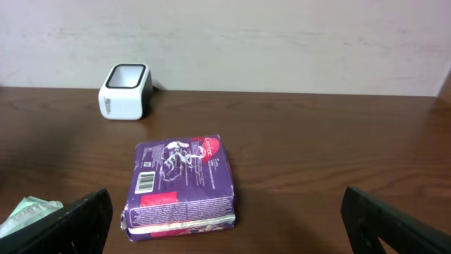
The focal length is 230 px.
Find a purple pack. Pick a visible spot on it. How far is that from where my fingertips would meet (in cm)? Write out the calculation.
Where the fingertips would meet: at (222, 210), depth ≈ 9.5 cm
Purple pack: at (180, 197), depth ≈ 22.5 cm
Ahead = object depth - fingertip depth = 22.5 - 9.5 = 13.0 cm
Right of the fingertips ≈ -4.2 cm
Down from the fingertips ≈ 3.6 cm
Straight-line distance = √(ahead² + right² + down²) = √(13.0² + (-4.2)² + 3.6²) = 14.1 cm
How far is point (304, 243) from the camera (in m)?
0.250
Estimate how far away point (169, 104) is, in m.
0.539
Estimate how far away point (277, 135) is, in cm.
42.9
